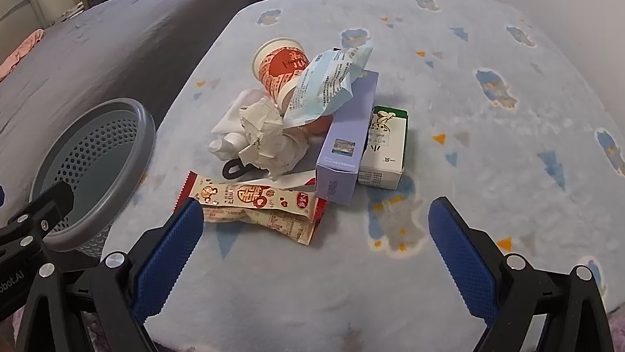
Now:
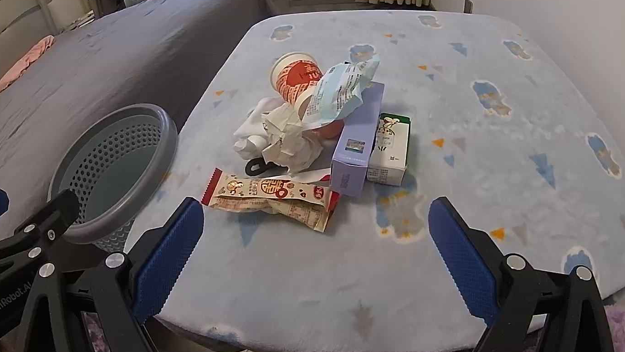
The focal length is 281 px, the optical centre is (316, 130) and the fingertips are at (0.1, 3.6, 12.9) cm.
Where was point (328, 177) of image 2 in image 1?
[313, 181]
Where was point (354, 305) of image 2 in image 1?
[342, 328]
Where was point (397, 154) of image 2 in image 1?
[392, 155]
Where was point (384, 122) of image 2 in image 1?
[378, 117]
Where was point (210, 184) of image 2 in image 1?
[184, 190]
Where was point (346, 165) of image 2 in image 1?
[333, 171]
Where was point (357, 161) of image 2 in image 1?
[346, 166]
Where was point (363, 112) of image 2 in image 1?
[354, 106]
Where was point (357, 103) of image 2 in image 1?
[346, 96]
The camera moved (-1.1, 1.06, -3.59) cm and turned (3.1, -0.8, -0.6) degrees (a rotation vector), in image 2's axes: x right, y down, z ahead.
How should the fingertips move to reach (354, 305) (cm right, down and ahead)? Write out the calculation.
Same point in image 1: (342, 328)
Lens distortion: too large to triangulate
Estimated depth ≈ 19.6 cm
Right of the camera ≈ 3.0 cm
Down from the camera ≈ 14.4 cm
From the fingertips = (right, down, depth) − fingertips = (3.0, 14.4, 19.6) − (0.1, 3.6, 12.9) = (2.9, 10.8, 6.7) cm
Between the fingers? no
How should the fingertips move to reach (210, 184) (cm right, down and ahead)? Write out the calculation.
Same point in image 1: (184, 190)
Lens distortion: too large to triangulate
Estimated depth ≈ 26.7 cm
Right of the camera ≈ -10.8 cm
Down from the camera ≈ 5.6 cm
From the fingertips = (right, down, depth) − fingertips = (-10.8, 5.6, 26.7) − (0.1, 3.6, 12.9) = (-10.9, 2.0, 13.8) cm
Between the fingers? no
